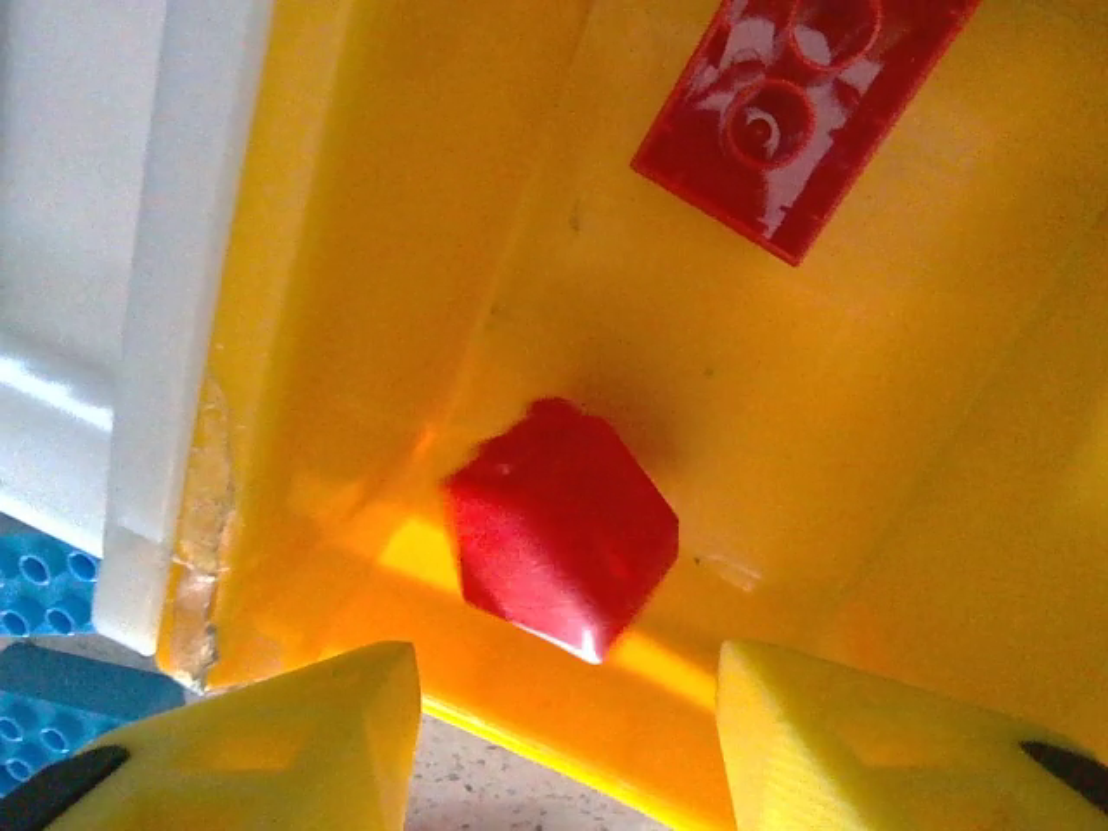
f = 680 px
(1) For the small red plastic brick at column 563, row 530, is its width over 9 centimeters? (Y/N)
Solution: N
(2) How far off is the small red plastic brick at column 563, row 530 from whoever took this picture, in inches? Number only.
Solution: 4.6
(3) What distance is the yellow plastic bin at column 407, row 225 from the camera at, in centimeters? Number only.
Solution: 9.1
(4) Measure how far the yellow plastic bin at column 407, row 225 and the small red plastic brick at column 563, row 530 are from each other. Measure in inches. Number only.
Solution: 2.2
